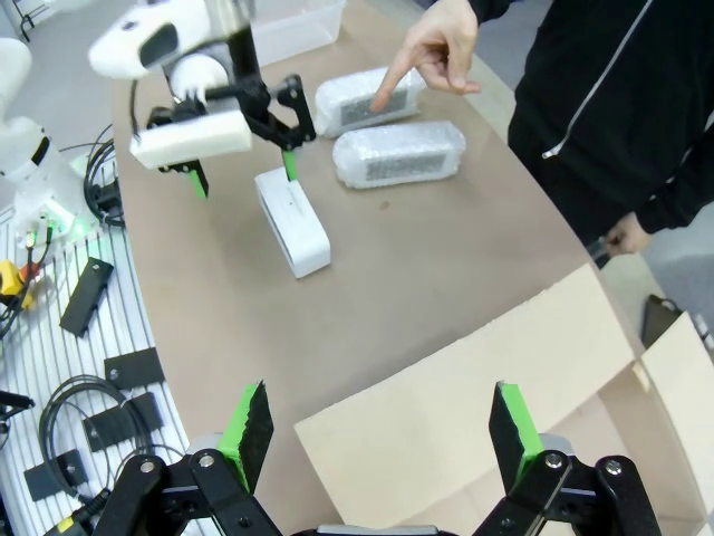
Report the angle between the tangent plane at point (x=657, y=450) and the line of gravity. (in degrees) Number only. 3
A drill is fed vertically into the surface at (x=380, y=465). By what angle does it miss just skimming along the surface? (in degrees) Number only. 80
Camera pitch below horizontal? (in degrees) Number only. 66
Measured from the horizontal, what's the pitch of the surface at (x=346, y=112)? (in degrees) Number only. 87
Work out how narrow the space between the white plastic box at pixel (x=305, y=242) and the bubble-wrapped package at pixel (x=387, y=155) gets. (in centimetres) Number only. 6.3
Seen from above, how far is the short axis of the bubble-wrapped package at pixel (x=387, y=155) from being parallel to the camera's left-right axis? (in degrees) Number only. 78
